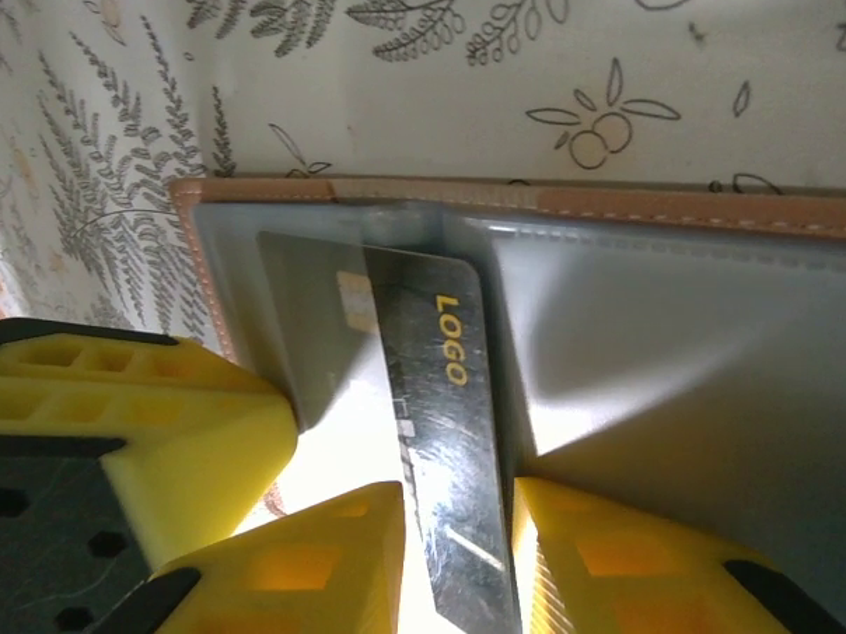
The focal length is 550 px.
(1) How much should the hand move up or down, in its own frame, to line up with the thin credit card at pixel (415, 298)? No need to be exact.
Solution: up: 3 centimeters
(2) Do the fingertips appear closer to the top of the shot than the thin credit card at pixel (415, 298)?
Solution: no
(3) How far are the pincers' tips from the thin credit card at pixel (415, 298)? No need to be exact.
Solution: 4 centimeters
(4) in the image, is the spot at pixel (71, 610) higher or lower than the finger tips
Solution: lower
